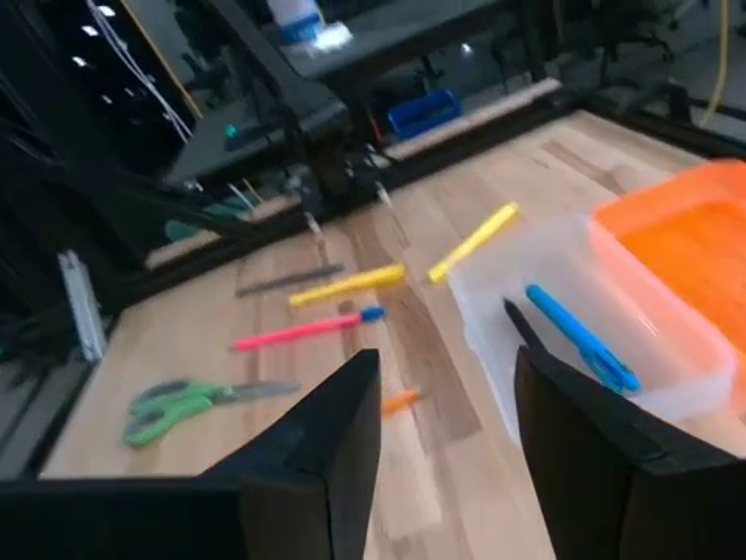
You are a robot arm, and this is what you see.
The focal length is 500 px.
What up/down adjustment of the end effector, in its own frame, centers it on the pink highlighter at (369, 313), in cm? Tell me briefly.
Move 14.5 cm down.
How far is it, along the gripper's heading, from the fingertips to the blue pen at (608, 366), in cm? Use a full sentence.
Along the tool axis, the blue pen at (608, 366) sits beyond the tool tip by 18.8 cm.
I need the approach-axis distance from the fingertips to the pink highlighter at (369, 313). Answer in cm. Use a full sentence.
The approach-axis offset between the TCP and the pink highlighter at (369, 313) is 34.9 cm.
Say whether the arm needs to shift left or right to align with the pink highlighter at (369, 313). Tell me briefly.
The pink highlighter at (369, 313) lies to the gripper's left.
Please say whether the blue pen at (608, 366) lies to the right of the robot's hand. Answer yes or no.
Yes
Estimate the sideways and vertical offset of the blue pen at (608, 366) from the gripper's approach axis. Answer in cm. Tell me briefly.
Go 12.5 cm right and 11.0 cm down.
